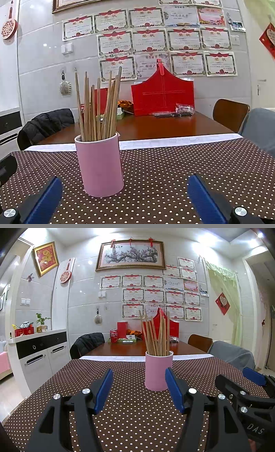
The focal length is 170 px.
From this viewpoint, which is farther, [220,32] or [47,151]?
[220,32]

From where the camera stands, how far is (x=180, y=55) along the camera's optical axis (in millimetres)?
1252

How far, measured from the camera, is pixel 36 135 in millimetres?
778

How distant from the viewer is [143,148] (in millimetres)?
509

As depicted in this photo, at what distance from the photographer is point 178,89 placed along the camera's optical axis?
1091 millimetres

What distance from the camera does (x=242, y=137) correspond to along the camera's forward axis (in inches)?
20.23

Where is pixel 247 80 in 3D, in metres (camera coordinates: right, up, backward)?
(0.926, 0.283, -1.243)

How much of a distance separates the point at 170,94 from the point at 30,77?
121.3 cm

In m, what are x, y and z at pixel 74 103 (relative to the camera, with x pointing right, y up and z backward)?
(-0.514, 0.075, -1.351)

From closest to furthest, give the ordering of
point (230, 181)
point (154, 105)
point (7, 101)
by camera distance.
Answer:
1. point (230, 181)
2. point (154, 105)
3. point (7, 101)

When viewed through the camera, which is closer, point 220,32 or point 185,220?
point 185,220

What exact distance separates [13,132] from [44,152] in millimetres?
1047

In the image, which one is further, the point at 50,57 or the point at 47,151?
the point at 50,57

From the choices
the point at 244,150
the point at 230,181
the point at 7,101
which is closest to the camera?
the point at 230,181

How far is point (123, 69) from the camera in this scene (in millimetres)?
1291

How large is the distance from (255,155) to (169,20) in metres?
1.179

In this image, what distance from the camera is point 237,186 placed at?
26.2cm

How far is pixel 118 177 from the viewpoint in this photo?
0.976ft

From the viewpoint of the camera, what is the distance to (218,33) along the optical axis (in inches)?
47.39

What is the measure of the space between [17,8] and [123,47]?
1222 mm

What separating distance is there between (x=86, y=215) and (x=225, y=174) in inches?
10.98

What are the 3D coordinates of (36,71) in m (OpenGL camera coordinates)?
(-0.890, 0.377, -1.331)

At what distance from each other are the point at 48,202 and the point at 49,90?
146.4 cm
